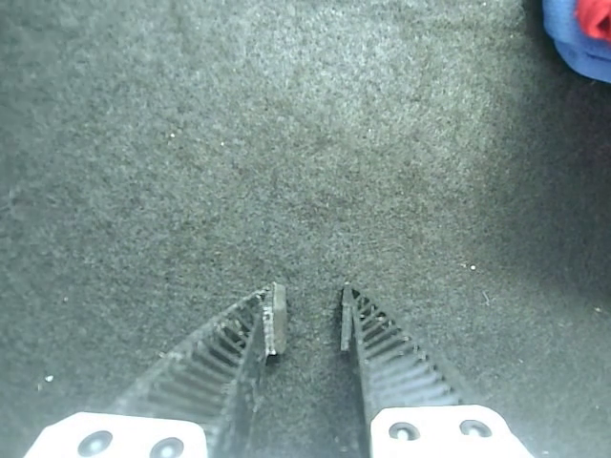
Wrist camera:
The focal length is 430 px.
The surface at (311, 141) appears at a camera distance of 12.9 centimetres.
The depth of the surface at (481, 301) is 13.7 centimetres.
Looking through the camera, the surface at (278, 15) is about 12.9 centimetres away.
